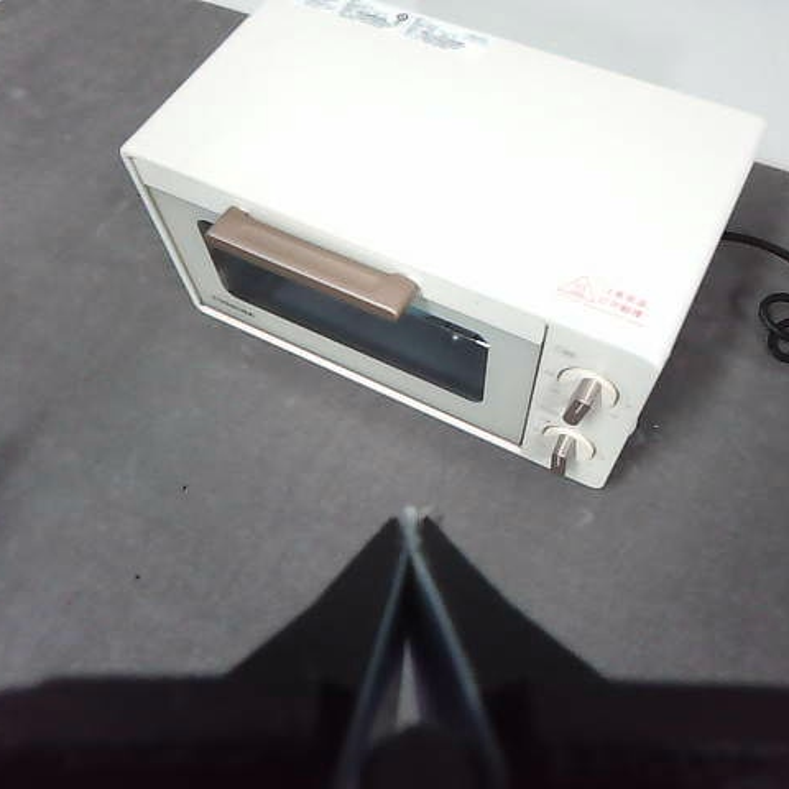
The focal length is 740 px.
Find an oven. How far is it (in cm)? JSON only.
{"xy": [449, 230], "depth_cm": 42.8}
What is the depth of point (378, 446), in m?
0.588
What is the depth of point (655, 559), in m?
0.539
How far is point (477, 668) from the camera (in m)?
0.081
